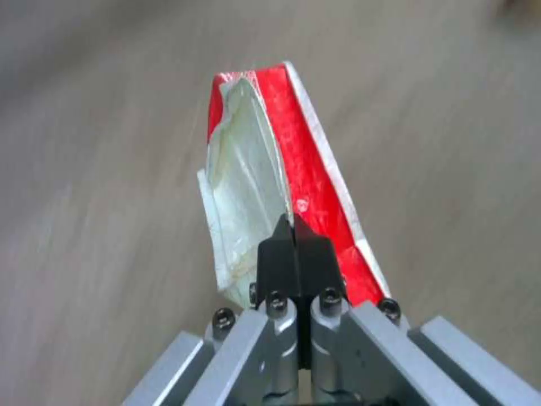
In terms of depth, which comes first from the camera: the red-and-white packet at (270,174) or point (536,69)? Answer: The red-and-white packet at (270,174).
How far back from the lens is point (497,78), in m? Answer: 0.395 meters.
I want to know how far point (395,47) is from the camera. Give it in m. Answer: 0.425 meters.
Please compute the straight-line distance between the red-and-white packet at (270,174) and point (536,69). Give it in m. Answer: 0.484 meters.
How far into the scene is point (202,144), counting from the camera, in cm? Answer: 33.6 centimeters.
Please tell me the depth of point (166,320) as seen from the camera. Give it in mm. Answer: 246 millimeters.
